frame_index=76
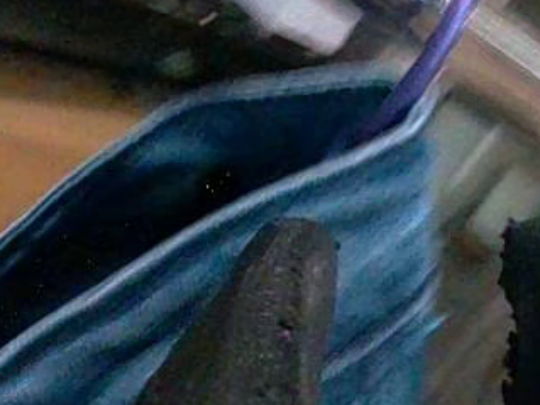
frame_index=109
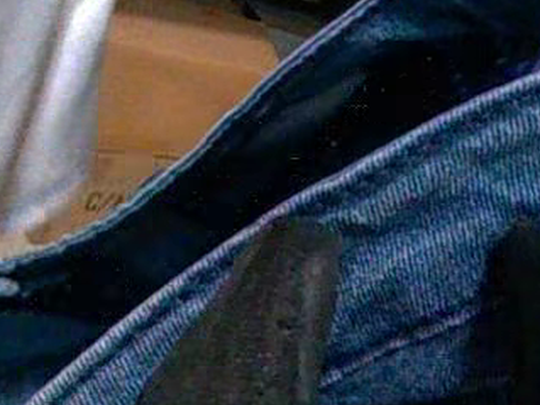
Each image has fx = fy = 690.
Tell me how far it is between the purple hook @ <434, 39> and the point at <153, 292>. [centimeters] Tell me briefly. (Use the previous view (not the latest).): Just about 7.6 cm.
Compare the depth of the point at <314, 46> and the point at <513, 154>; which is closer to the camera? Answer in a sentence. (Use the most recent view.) It's the point at <513, 154>.
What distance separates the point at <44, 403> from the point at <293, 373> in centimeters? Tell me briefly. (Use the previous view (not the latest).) approx 6.5 cm
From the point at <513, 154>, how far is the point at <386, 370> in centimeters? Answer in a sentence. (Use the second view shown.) My estimate is 3.7 cm.
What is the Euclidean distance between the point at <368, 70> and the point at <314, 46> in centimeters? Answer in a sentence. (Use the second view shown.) I'd say 1.3 cm.
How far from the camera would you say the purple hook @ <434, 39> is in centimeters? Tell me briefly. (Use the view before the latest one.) Close to 14.0 cm.
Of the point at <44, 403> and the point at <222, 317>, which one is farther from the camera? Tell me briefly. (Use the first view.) Farther: the point at <44, 403>
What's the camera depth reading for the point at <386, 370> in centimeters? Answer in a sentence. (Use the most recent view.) The point at <386, 370> sits about 10.1 cm away.
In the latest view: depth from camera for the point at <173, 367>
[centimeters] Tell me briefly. About 7.2 cm.
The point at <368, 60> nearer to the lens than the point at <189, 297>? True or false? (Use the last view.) false
